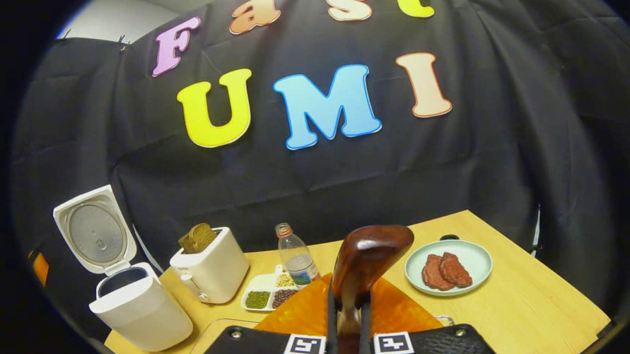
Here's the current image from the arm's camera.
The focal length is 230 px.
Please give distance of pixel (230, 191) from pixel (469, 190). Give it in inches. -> 38.1 in
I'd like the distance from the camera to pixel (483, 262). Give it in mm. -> 379 mm
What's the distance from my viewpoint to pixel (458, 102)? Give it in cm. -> 72.1 cm
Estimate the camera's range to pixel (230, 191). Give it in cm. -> 87.5 cm
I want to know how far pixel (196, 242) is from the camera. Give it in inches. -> 20.8 in
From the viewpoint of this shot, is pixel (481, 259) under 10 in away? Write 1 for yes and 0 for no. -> 0
